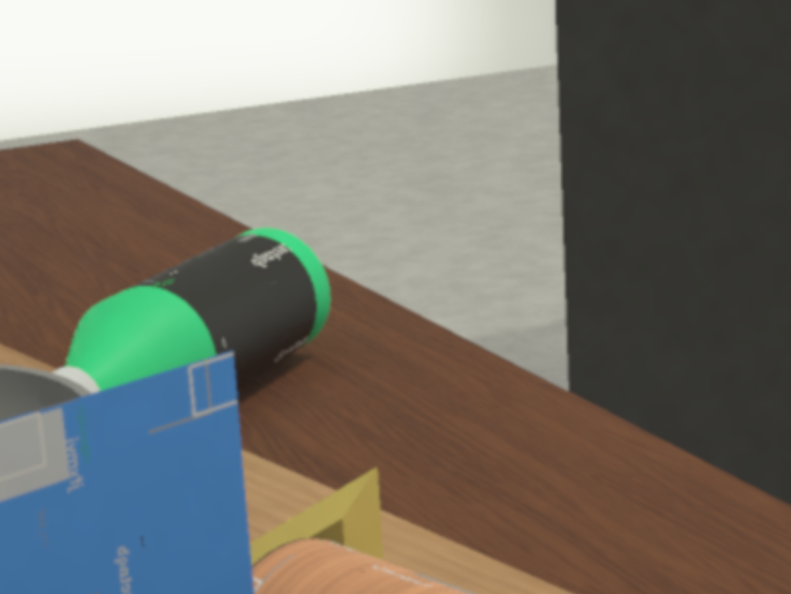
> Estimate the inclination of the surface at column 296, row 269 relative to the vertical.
34 degrees
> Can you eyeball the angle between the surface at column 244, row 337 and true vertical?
5 degrees
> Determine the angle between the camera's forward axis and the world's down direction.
74 degrees
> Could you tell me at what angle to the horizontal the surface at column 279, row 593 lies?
29 degrees
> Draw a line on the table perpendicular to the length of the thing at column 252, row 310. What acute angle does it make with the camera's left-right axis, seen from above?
26 degrees
